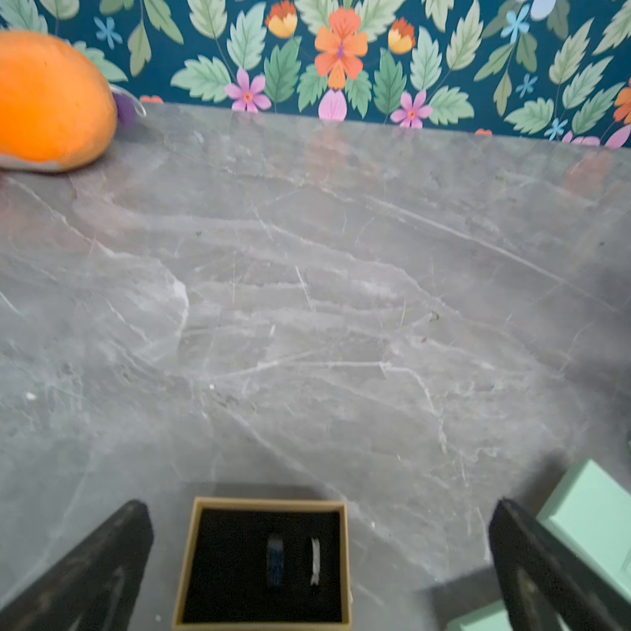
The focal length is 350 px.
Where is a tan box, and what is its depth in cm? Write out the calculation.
Position in the image: (204, 502)
Endpoints: (183, 564), (348, 564)
Apparent size = 348 - 183 = 165 px
Physical size: about 7.5 cm
Depth = focal length * physical size / apparent size = 350 * 7.5 / 165 = 15.9 cm
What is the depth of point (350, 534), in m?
0.196
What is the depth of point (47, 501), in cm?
18.6
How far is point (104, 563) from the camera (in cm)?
7.0
